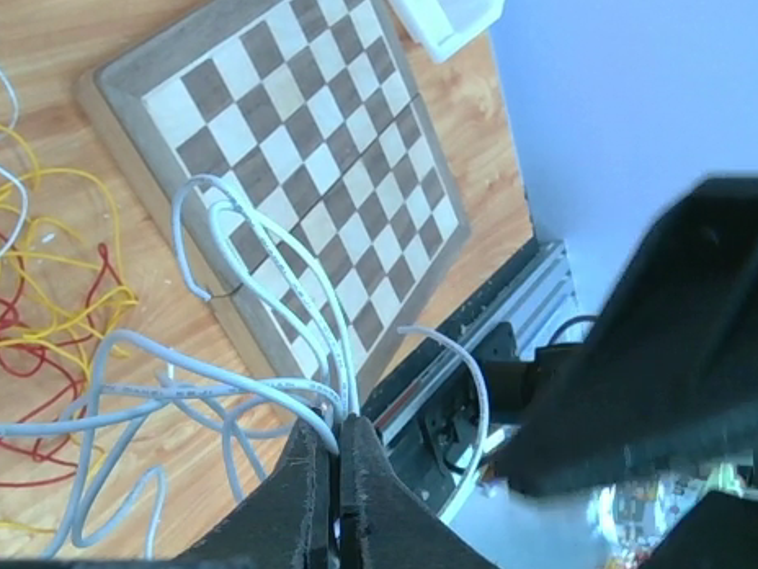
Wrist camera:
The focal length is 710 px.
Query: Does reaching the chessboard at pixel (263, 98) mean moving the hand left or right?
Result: Left, that's it.
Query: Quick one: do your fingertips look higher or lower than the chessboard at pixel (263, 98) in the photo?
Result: The fingertips are lower in the photo.
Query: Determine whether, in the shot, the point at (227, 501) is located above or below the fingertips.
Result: The point at (227, 501) appears below the fingertips in the shot.
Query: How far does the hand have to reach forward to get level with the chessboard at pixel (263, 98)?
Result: 13.0 in in the pointing direction.
